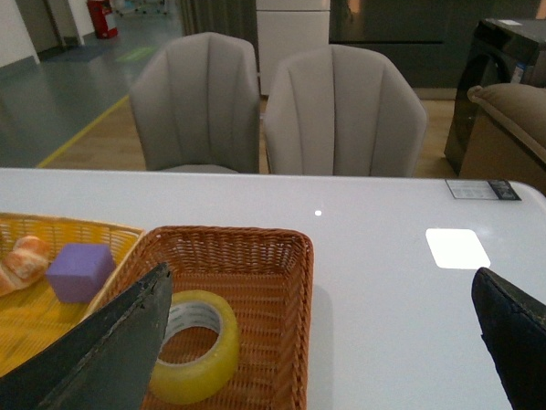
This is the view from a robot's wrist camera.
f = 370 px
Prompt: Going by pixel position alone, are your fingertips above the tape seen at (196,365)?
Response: yes

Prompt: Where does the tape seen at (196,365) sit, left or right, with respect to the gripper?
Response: left

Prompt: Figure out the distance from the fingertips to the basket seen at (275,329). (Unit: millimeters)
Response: 399 mm

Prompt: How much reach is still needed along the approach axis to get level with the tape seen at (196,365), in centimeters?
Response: 15.4 cm

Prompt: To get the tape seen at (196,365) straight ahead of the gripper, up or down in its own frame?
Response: down

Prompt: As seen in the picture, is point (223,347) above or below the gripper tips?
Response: below

